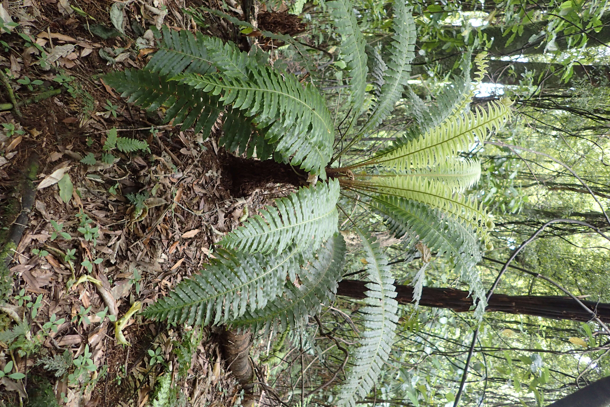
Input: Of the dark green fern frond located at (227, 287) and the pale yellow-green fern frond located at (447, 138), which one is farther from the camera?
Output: pale yellow-green fern frond
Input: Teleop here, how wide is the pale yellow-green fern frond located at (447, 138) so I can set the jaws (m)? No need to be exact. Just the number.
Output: 0.1
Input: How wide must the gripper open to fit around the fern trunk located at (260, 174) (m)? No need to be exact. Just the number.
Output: 0.1
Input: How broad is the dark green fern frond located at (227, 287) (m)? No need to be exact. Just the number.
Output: 0.2
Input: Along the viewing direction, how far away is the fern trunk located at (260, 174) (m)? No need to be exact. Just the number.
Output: 1.4
